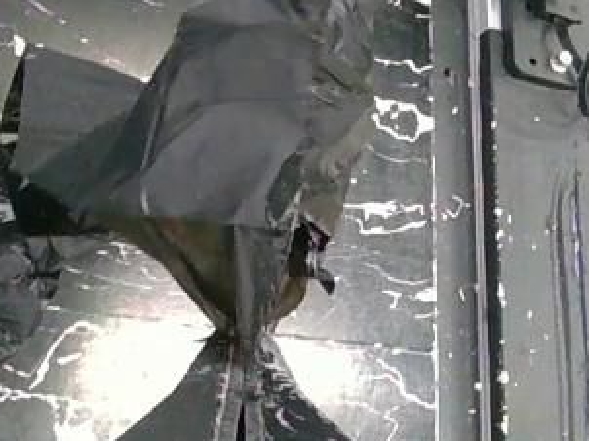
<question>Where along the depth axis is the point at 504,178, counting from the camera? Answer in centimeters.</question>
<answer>47.9 cm</answer>
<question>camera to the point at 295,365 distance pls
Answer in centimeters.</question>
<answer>39.1 cm</answer>
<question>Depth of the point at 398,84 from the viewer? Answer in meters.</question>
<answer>0.466 m</answer>
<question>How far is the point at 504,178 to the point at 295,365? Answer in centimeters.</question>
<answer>18.6 cm</answer>
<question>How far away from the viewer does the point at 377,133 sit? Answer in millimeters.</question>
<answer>451 mm</answer>
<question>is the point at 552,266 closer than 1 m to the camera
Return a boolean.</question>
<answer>true</answer>
